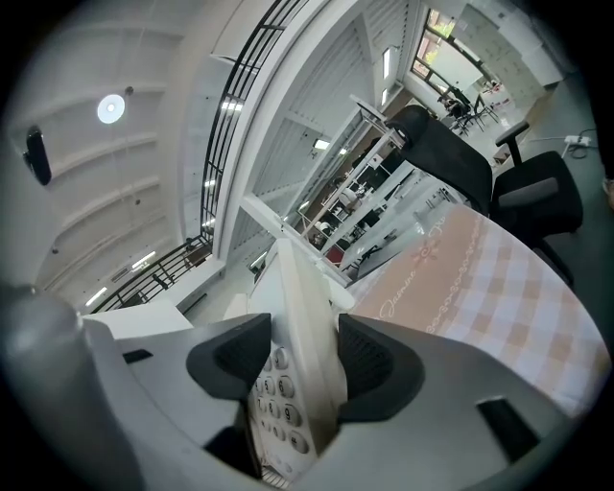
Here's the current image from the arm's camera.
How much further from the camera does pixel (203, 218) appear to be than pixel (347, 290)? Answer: 291 cm.
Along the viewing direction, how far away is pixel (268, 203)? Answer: 355 cm.
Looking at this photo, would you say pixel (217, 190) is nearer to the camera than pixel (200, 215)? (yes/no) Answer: Yes.
